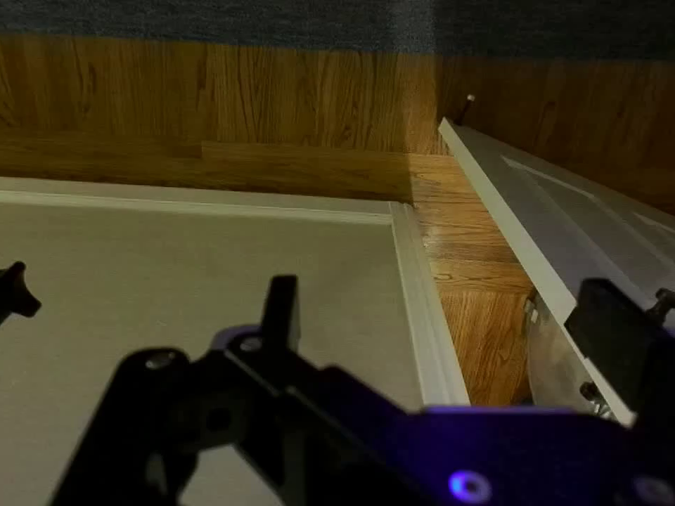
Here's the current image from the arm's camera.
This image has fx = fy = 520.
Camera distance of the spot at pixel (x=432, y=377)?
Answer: ~832 millimetres
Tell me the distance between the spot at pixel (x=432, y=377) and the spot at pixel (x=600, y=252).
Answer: ~319 millimetres
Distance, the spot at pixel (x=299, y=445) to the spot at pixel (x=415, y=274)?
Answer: ~1053 millimetres
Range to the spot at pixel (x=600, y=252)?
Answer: ~758 millimetres
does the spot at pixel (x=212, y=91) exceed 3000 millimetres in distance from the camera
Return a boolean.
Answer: False
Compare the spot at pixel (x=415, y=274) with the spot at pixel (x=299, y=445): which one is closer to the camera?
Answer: The spot at pixel (x=299, y=445)
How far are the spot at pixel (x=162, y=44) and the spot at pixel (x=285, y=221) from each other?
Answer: ~536 millimetres
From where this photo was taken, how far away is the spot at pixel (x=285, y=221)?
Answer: ~1351 millimetres
